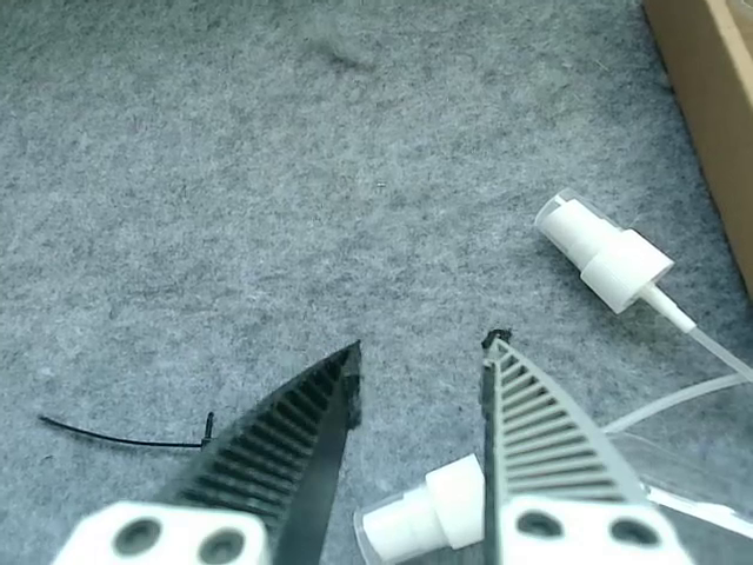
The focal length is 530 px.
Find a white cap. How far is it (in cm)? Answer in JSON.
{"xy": [620, 265], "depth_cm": 16.4}
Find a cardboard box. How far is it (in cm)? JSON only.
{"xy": [704, 35], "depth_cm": 16.6}
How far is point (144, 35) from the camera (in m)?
0.266
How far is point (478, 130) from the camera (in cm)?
21.0
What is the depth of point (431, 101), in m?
0.219
